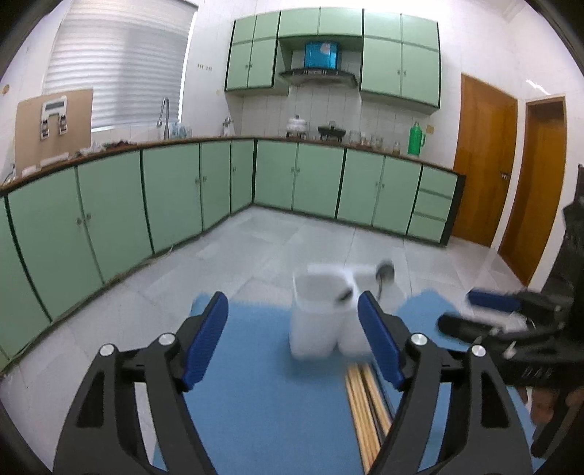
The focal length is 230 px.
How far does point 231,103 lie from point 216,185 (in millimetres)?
1358

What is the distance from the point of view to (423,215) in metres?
1.872

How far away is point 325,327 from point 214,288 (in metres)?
1.054

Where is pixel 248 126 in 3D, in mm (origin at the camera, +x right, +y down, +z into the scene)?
(-599, -1508, 2649)

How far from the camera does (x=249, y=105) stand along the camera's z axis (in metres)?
2.527

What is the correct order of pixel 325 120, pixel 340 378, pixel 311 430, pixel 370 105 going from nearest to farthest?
1. pixel 311 430
2. pixel 340 378
3. pixel 370 105
4. pixel 325 120

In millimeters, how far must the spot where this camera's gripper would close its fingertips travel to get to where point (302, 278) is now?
168

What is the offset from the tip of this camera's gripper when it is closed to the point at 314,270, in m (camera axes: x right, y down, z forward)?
(0.029, 0.006, 0.177)

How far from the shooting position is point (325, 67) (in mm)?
1812

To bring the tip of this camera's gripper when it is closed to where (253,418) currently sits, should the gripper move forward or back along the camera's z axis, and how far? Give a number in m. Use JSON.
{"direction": "forward", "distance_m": 0.079}

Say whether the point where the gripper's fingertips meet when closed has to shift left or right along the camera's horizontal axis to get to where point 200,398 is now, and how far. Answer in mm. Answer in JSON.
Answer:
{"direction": "left", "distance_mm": 120}

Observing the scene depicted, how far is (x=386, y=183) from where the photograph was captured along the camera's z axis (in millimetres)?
1893

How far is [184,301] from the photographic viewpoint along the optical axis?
3.439ft

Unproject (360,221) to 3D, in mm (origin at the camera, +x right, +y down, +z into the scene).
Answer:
(651, -187, 2139)

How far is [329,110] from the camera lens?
227.4 cm

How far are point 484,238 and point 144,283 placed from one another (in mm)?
3566

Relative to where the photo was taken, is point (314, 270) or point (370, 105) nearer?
point (314, 270)

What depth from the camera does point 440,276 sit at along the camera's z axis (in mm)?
1458

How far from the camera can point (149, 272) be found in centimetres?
120.9

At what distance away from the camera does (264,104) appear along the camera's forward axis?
2471 mm

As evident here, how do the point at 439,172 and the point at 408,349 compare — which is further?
the point at 439,172

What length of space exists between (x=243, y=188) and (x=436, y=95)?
215.1 cm

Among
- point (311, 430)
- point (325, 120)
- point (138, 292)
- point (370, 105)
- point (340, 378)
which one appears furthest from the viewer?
point (325, 120)

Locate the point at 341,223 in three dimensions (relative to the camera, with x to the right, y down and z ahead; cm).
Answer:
(48.5, -17.9, 224.7)

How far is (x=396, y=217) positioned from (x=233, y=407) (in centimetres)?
210.3

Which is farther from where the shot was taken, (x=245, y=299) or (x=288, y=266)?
(x=288, y=266)

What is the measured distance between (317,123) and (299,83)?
55.2 cm
